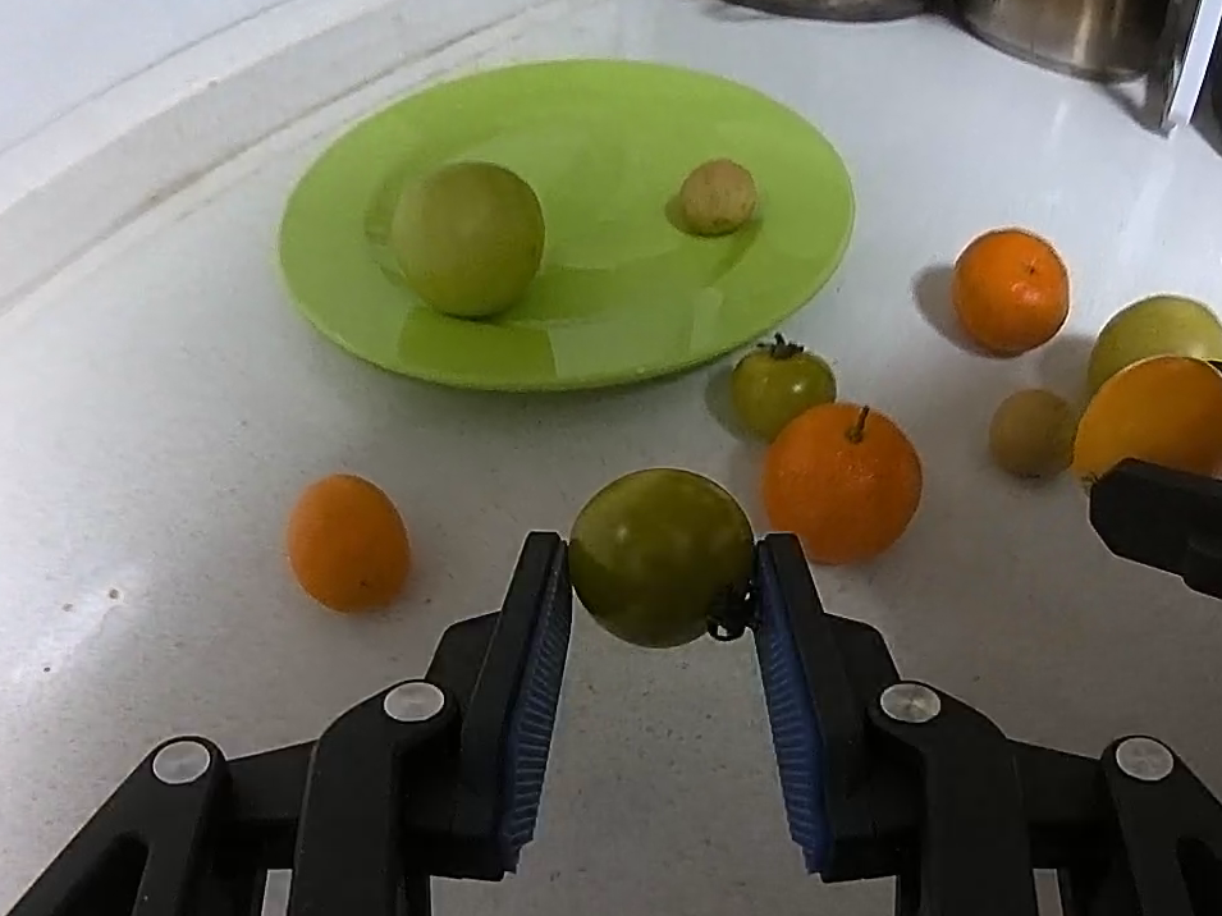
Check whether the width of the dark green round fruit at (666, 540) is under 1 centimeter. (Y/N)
N
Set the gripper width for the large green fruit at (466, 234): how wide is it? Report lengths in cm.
5.0
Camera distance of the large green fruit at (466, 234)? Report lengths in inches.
9.1
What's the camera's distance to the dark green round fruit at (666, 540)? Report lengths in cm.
11.0
